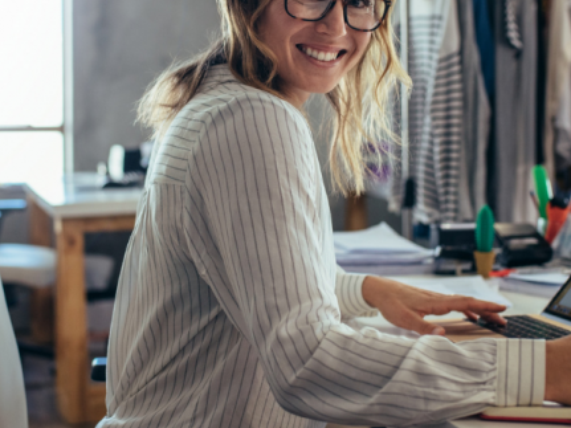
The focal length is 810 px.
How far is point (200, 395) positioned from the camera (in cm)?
89

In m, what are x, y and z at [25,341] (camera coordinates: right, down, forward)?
(-1.27, 0.62, 3.94)

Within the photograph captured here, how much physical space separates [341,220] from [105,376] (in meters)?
3.54

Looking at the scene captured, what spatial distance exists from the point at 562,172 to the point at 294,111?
8.20 ft

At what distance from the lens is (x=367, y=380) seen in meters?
0.76

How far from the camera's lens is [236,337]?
2.94 feet

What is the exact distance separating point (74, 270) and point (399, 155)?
4.56 feet

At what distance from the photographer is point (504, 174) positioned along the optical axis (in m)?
3.04

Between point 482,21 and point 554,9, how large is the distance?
274 millimetres

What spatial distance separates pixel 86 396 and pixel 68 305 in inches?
13.4

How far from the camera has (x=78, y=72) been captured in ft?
13.7

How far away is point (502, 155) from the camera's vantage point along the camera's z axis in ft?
9.98

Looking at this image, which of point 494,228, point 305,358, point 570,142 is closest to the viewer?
point 305,358

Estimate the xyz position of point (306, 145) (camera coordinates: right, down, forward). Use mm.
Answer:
(23, -75, 877)

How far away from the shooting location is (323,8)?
1.07 metres

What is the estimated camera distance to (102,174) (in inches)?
149

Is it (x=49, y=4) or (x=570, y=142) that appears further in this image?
(x=49, y=4)

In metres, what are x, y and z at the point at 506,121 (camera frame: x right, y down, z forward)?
(0.82, -0.35, 3.04)

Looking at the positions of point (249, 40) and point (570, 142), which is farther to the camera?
point (570, 142)

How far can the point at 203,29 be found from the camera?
433 cm

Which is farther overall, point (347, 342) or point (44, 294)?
point (44, 294)

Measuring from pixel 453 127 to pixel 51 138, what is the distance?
7.96 ft

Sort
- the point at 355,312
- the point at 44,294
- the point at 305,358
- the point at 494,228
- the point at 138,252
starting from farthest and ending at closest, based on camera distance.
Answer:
the point at 44,294, the point at 494,228, the point at 355,312, the point at 138,252, the point at 305,358
